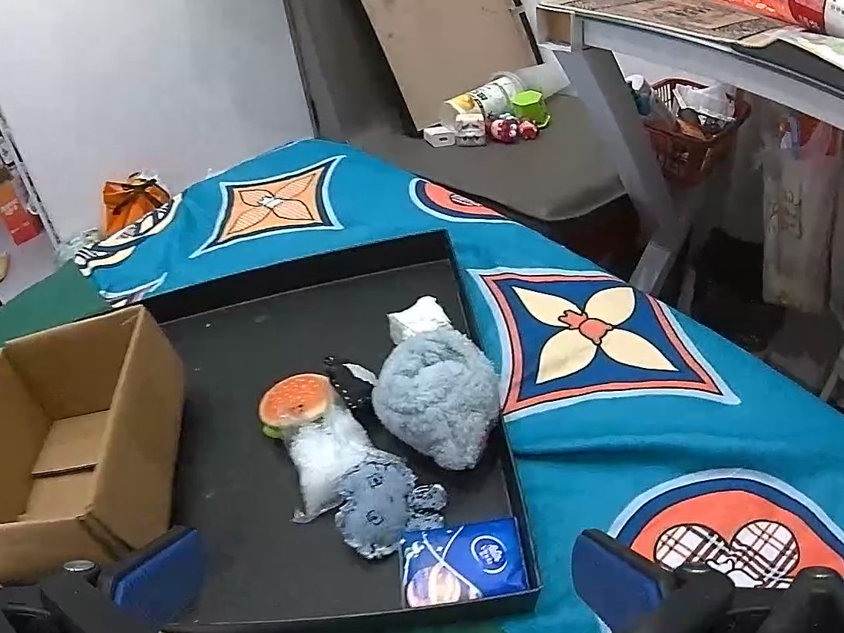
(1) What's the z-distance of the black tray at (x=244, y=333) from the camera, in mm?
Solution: Its depth is about 523 mm.
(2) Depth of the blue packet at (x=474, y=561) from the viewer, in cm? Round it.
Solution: Estimated at 31 cm.
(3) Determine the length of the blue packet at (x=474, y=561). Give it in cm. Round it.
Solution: Looks like 7 cm.
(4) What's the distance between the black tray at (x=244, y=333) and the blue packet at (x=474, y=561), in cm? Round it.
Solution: Best guess: 32 cm.
